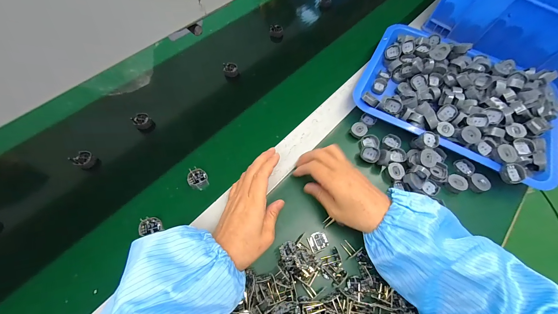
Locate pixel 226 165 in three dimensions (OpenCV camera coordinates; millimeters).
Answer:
(-90, 15, 408)

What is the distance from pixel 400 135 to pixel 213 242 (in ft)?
1.114

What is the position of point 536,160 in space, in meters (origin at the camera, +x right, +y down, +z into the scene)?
(0.393, 0.005, 0.360)

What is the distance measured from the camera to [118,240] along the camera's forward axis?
0.352 metres

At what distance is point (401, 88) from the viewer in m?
0.439

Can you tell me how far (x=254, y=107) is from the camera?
0.445 m

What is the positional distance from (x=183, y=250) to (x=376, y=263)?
0.716 feet

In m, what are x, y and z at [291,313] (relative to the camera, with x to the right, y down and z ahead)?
(0.014, 0.177, 0.267)

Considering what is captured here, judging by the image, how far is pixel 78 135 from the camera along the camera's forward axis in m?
0.421

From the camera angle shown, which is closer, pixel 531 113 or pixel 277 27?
pixel 531 113

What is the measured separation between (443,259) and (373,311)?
113mm

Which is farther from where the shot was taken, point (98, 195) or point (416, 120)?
point (98, 195)

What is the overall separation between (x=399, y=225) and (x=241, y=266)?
185 millimetres

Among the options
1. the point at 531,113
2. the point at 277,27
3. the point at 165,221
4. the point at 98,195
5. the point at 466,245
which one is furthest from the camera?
the point at 277,27

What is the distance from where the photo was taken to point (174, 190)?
0.362m

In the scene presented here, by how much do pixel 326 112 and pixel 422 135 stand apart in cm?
15.8

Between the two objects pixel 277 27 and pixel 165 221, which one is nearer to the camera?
pixel 165 221

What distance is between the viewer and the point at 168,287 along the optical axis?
214 millimetres

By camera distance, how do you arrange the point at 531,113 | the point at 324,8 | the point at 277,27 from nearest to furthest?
the point at 531,113, the point at 277,27, the point at 324,8

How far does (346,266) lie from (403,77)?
1.181 feet

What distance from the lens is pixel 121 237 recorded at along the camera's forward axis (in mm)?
354

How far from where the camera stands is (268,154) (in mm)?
339

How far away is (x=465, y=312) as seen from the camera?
0.868 feet
